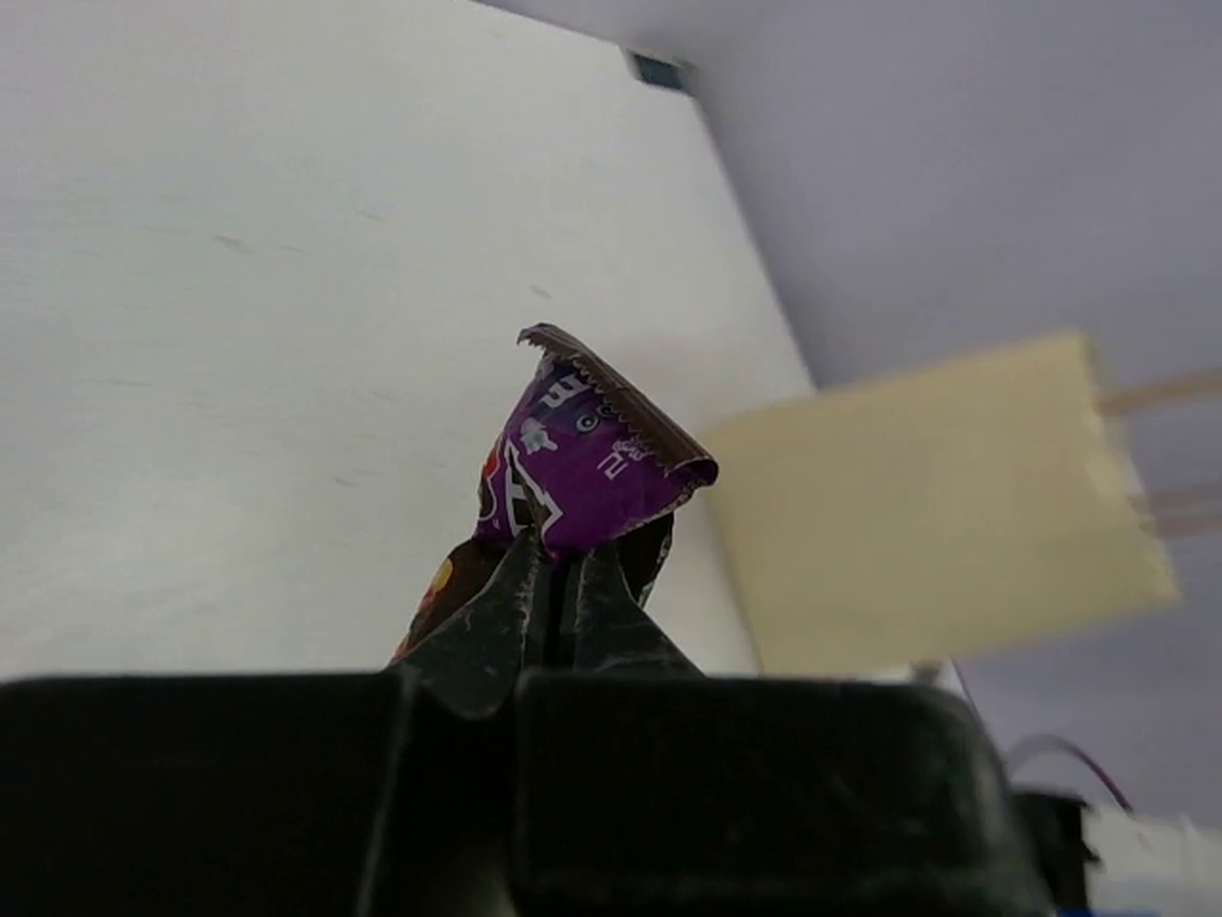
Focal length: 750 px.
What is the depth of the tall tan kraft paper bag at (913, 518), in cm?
48.6
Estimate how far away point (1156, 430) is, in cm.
72.1
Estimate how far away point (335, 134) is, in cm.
40.4
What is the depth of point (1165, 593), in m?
0.42
